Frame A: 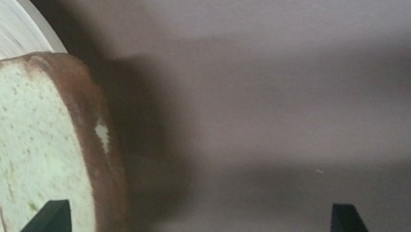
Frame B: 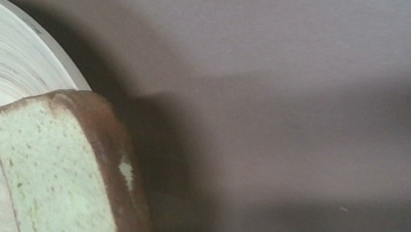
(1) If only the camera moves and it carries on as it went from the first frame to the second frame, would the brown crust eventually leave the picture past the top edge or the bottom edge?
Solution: The bottom edge.
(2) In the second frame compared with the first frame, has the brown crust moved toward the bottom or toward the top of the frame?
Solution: Toward the bottom.
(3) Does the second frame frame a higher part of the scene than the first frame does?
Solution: Yes.
